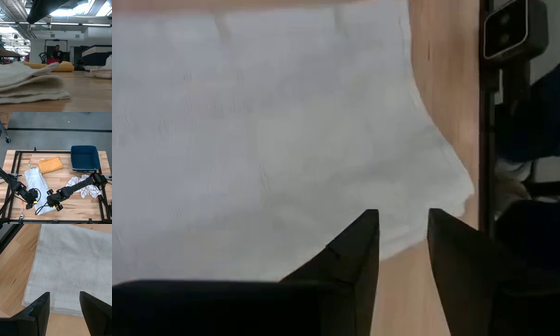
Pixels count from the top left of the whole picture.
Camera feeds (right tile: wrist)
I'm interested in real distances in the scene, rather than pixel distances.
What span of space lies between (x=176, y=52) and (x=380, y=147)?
146 mm

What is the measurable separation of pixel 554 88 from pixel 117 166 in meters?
0.617

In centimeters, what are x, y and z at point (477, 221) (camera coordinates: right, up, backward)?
(12.1, -4.6, -24.7)

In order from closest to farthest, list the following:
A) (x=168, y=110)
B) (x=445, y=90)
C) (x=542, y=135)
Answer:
1. (x=168, y=110)
2. (x=445, y=90)
3. (x=542, y=135)

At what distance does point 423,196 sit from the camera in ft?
0.760

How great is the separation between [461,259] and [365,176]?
15.3 centimetres

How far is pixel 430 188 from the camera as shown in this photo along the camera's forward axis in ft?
0.769

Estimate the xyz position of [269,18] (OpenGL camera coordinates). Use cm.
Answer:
(-4.5, 10.5, -21.6)

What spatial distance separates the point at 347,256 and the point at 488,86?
0.263 m

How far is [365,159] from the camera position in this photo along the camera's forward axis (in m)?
0.223

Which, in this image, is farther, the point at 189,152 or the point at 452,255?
the point at 189,152

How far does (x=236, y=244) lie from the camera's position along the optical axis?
0.189 m

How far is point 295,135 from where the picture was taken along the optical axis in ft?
0.688

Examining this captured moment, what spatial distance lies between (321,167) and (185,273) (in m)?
0.102

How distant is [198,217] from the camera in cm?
18.5

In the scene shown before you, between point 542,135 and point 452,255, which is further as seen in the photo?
point 542,135

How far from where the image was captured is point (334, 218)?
0.210 m

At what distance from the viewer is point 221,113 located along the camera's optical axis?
0.197m

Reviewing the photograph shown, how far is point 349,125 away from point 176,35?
0.402 ft

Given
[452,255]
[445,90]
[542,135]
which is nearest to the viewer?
[452,255]

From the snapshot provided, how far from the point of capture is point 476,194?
0.251 metres

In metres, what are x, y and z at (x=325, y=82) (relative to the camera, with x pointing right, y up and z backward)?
(-0.007, 0.062, -0.222)

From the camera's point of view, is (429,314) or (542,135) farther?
(542,135)
